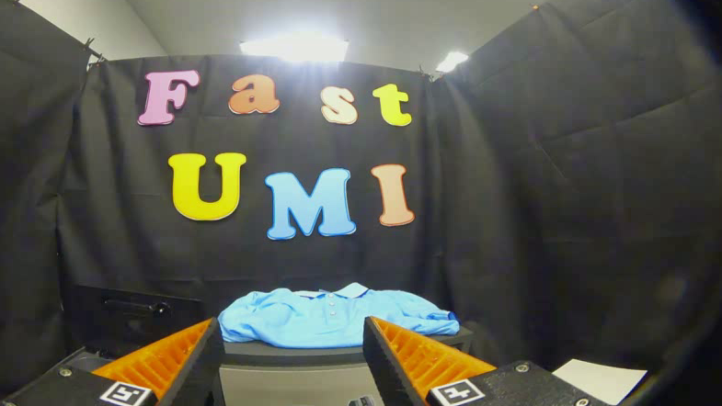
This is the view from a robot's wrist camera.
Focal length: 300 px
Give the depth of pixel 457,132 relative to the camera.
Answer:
130.3 cm
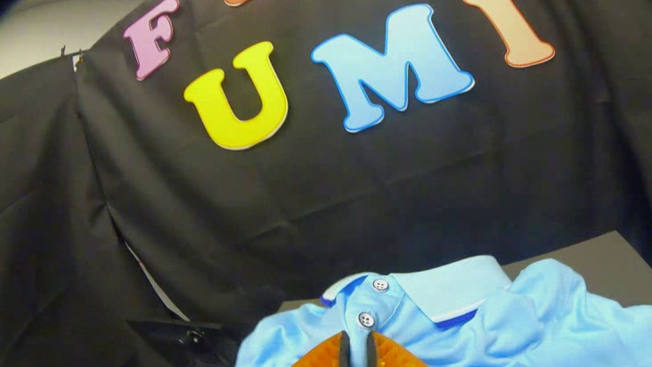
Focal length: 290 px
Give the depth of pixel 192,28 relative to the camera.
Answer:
77.6 cm
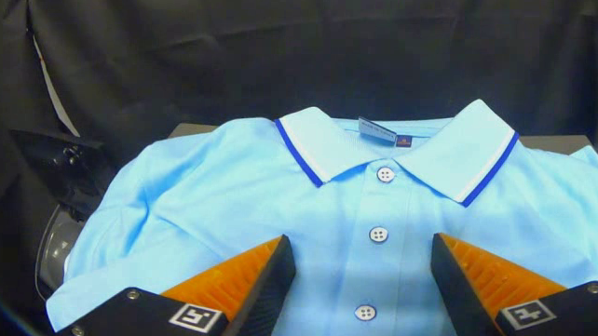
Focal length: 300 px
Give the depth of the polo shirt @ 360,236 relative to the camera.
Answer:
15.8 cm
